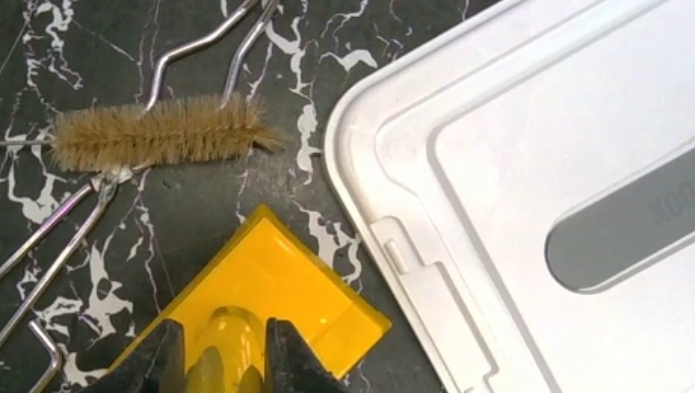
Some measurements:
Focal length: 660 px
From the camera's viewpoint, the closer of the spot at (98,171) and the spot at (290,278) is the spot at (290,278).
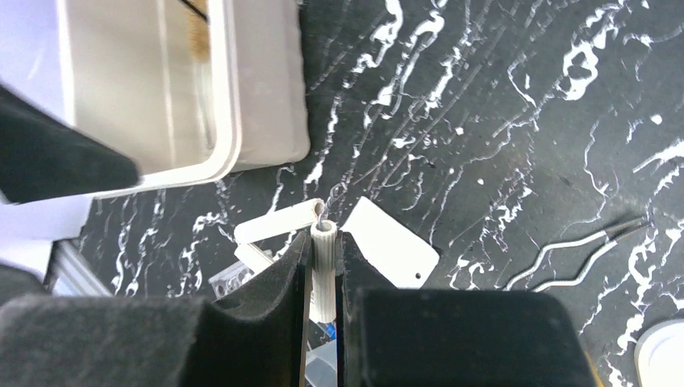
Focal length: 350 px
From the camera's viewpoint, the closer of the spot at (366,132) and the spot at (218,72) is the spot at (218,72).
